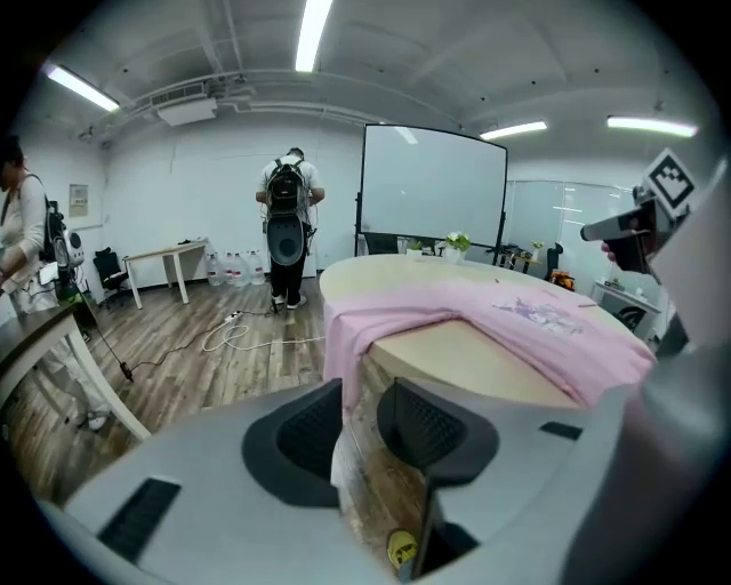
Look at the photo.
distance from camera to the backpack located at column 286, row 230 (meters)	1.37
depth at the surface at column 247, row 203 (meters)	2.30
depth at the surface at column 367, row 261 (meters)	0.65
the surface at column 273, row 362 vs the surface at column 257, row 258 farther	surface at column 257, row 258
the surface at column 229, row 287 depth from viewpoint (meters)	2.33
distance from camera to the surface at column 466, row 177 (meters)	1.09
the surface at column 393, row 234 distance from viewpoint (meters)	1.33
